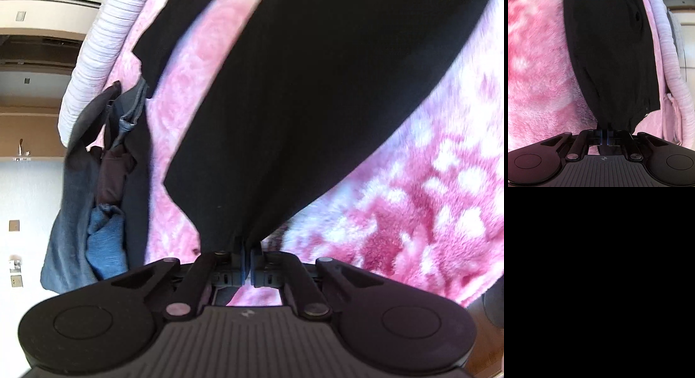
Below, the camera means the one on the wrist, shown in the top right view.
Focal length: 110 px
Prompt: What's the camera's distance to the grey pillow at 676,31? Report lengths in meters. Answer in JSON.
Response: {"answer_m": 0.542}

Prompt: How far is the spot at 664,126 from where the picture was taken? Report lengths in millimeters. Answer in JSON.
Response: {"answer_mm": 646}

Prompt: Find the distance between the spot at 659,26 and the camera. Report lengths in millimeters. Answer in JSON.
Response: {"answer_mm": 534}

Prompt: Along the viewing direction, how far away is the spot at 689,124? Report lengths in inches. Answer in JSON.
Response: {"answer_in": 19.8}

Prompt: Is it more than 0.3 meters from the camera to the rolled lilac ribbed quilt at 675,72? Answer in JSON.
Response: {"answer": true}

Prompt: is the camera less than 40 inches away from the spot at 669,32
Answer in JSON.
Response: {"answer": true}

